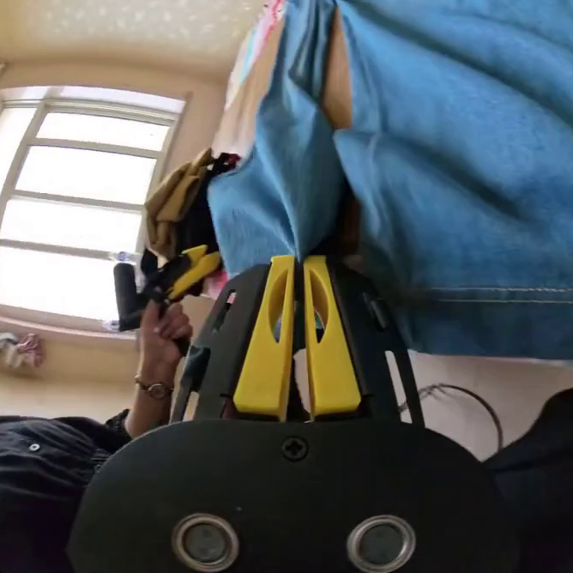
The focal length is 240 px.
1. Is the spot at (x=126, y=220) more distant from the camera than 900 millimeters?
yes
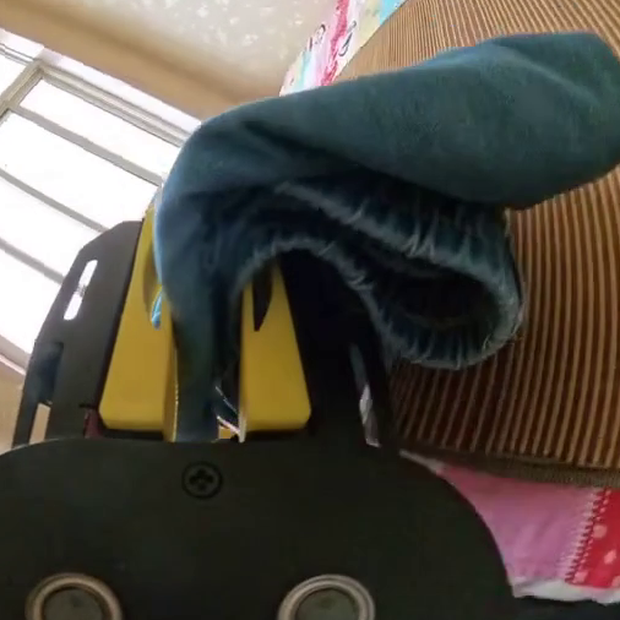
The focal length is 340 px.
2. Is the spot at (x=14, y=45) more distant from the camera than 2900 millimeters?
no
